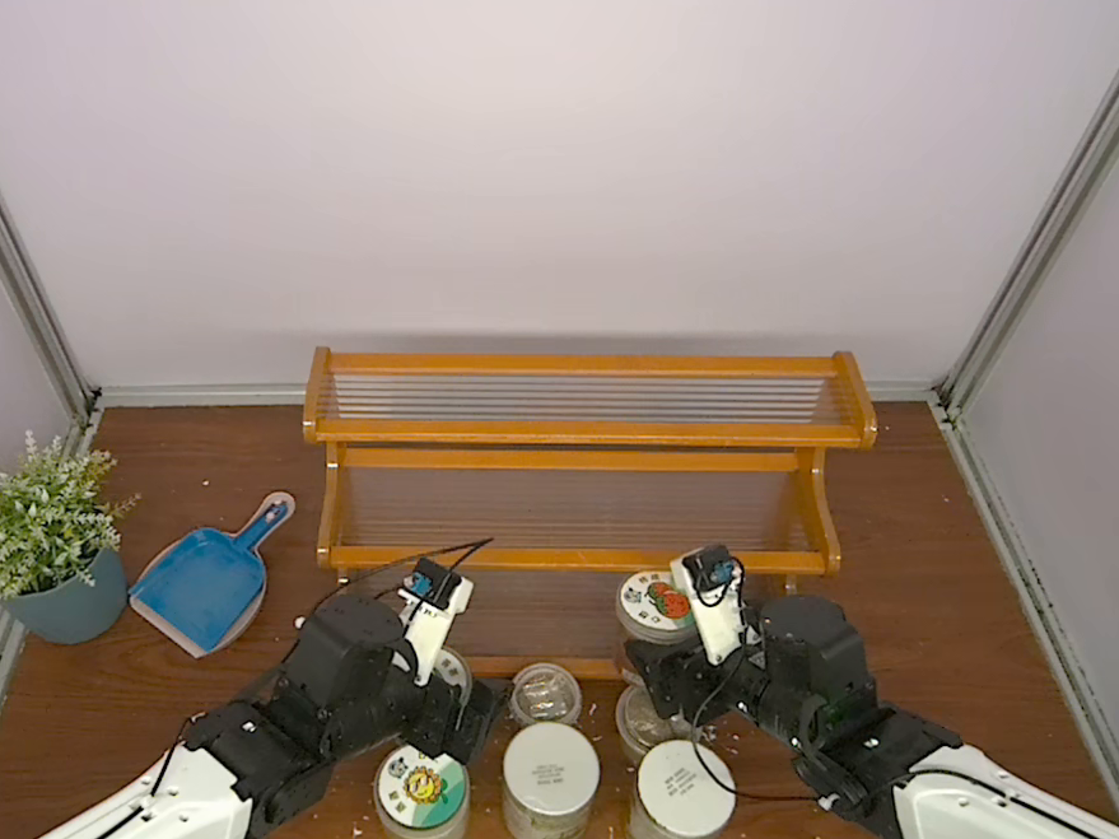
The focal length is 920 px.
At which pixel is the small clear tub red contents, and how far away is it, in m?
(541, 691), 0.894 m
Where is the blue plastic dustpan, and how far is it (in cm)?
(203, 587), 104.8 cm
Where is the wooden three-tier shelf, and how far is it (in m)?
(527, 470), 0.974 m
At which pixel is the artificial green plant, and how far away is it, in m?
(38, 522), 0.890 m
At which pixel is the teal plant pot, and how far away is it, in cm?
(83, 610), 91.5 cm
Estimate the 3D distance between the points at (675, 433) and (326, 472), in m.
0.345
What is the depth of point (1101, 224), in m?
1.000
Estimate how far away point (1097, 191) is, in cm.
99.4
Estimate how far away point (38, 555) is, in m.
0.910
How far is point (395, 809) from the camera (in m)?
0.797
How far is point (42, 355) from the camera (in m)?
1.182
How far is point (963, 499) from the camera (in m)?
1.148
